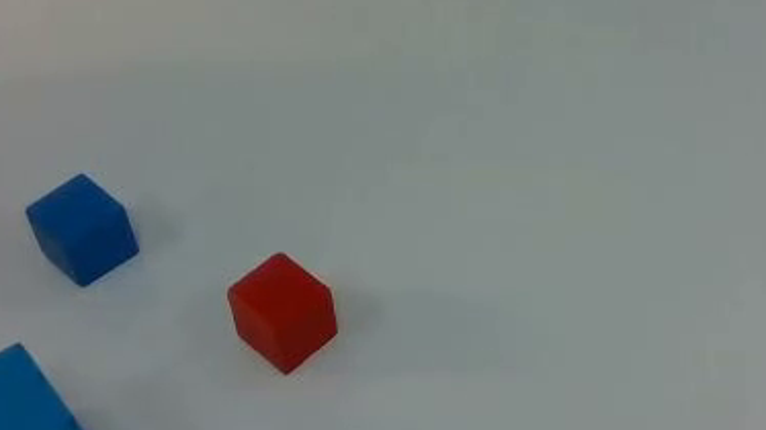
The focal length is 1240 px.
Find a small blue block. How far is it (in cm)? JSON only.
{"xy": [78, 220], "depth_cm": 50.3}
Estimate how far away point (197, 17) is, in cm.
63.2
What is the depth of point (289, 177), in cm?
55.3
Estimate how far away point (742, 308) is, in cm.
49.0
